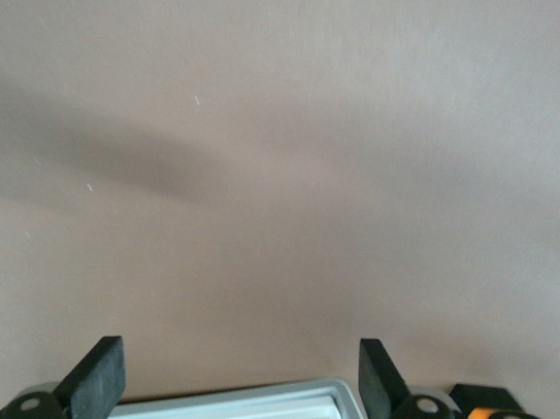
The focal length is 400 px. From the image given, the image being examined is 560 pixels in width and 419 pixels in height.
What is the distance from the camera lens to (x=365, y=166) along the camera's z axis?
0.300 meters

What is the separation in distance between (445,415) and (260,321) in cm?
25.9

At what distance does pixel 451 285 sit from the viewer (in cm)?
37.1

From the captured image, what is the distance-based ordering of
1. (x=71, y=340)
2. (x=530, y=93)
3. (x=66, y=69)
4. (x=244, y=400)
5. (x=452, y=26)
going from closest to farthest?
(x=66, y=69) → (x=452, y=26) → (x=530, y=93) → (x=71, y=340) → (x=244, y=400)

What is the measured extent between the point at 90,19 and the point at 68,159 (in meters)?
0.089

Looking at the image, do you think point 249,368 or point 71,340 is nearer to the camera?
point 71,340

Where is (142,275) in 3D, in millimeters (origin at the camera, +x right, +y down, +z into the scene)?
(-107, 52, 308)

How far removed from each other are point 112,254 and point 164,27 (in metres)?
0.165

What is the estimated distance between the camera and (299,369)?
386 mm

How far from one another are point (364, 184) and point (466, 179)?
85 millimetres

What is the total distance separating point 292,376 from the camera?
0.389m

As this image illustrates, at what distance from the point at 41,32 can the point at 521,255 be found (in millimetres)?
412

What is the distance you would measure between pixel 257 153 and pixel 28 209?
6.41 inches

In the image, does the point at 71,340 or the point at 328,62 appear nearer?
the point at 328,62

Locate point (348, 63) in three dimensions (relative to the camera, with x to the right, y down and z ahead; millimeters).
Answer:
(45, -96, 263)

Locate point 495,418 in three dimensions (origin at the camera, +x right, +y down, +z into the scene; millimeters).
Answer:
(54, 52, 101)

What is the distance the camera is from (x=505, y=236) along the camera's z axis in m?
0.355

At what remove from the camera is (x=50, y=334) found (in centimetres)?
31.7

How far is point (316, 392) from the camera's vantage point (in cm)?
38.2

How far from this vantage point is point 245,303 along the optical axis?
0.338 meters

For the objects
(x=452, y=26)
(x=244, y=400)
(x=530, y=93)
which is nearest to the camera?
(x=452, y=26)

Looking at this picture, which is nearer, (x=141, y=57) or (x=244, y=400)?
(x=141, y=57)

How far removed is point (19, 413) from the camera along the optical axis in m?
0.098
